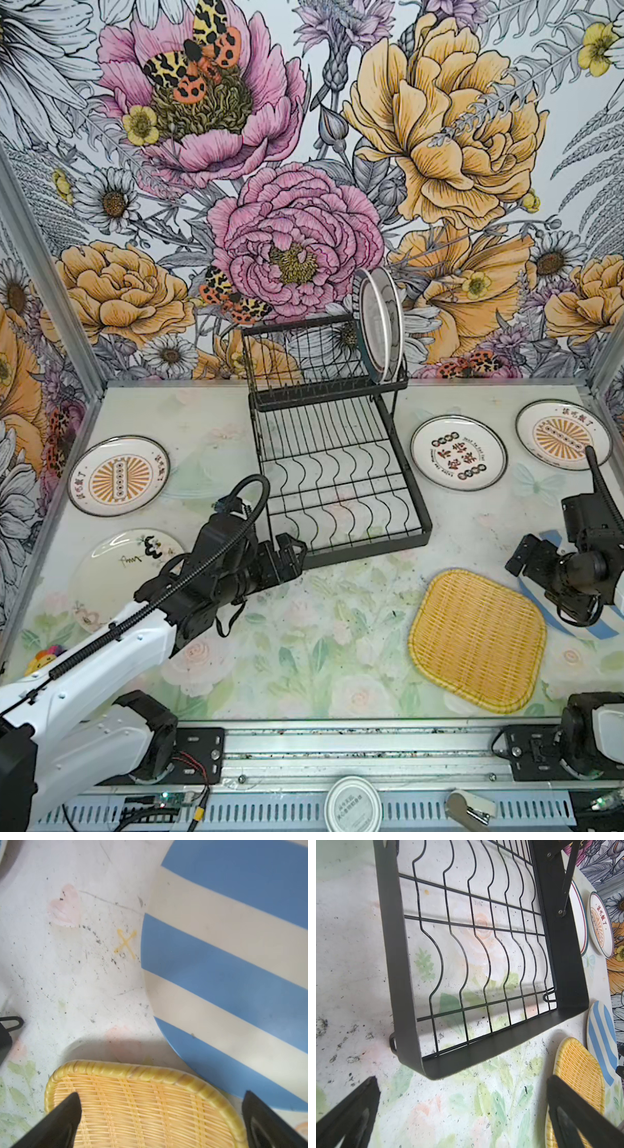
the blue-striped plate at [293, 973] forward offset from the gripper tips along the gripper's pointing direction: 4.8 cm
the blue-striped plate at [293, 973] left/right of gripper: right
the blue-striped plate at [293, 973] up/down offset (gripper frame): 5.2 cm up
